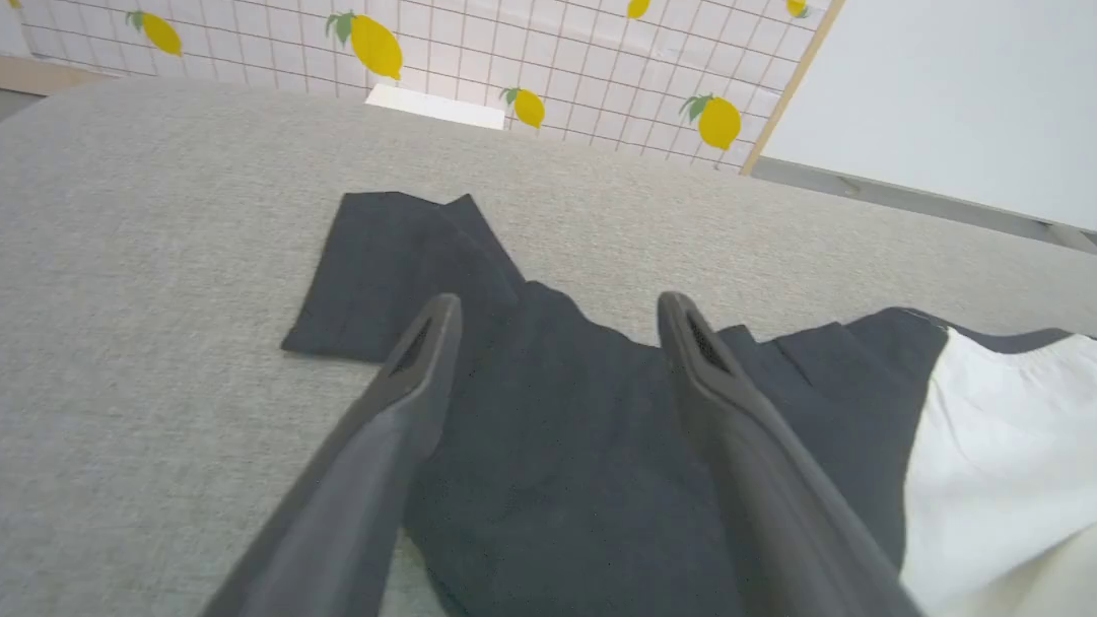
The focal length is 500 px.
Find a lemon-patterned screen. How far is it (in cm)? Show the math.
Location: (399, 18)
Edges: (30, 49), (806, 49)
Size in the image = 806 - 30 = 776 px
Actual size ≈ 129.1 cm
Distance from the camera = focal length × actual size / size in the image = 500 × 129.1 / 776 = 83.2 cm
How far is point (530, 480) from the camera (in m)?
0.174
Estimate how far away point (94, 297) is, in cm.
19.8
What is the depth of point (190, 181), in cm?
26.0
